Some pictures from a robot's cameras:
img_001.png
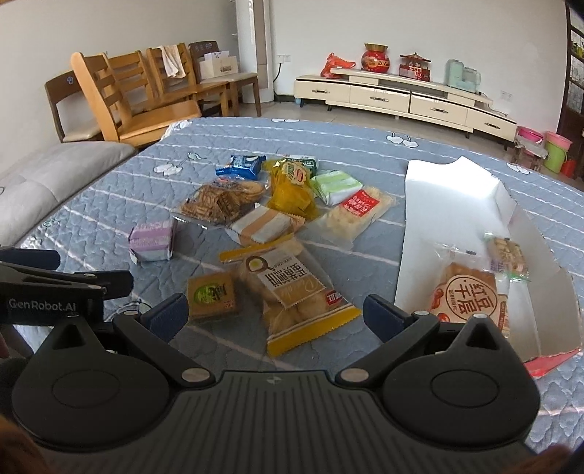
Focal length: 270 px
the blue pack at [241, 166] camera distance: 32.2 cm
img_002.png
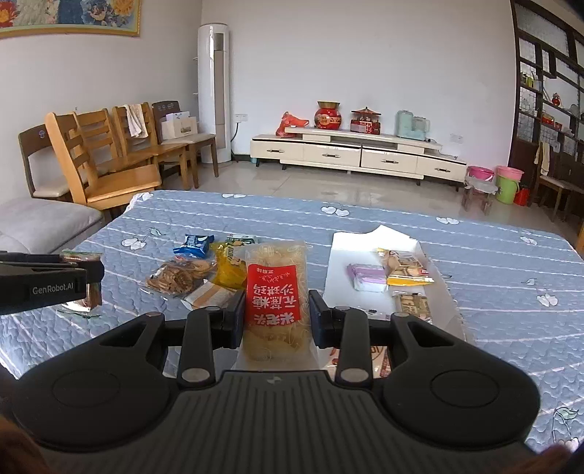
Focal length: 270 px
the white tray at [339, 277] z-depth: 38.5 cm
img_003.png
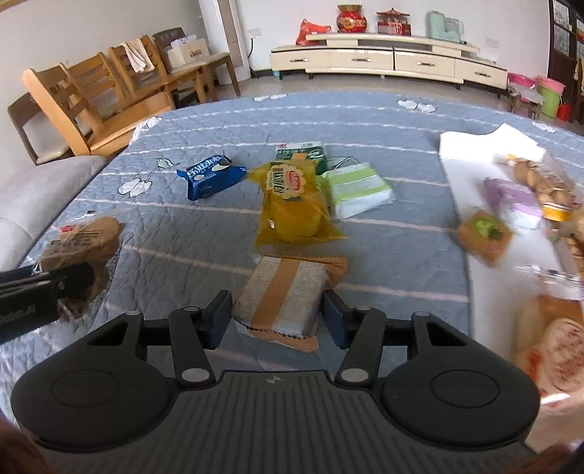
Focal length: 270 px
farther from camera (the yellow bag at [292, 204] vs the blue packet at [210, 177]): the blue packet
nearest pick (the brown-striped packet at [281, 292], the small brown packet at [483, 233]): the brown-striped packet
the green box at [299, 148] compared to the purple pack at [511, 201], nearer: the purple pack
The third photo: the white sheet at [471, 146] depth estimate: 24.0 cm
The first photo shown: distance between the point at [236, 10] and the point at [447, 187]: 297.4 cm
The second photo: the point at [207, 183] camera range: 227.4 cm
